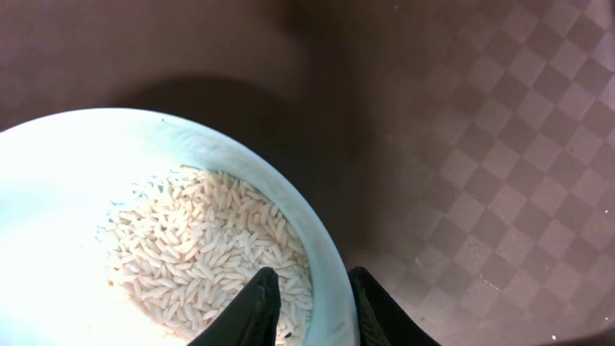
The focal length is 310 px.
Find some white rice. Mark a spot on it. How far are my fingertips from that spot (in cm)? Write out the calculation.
Where the fingertips would meet: at (306, 284), depth ~ 9.5 cm
White rice: at (199, 231), depth ~ 10.7 cm
Forward = object depth - fingertip depth = 10.7 - 9.5 = 1.2 cm
Right of the fingertips ~ -3.7 cm
Down from the fingertips ~ -1.4 cm
Distance = sqrt(forward**2 + right**2 + down**2) = sqrt(1.2**2 + (-3.7)**2 + (-1.4)**2) = 4.1 cm
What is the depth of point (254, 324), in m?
0.068
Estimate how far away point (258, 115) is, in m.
0.122
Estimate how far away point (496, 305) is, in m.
0.124
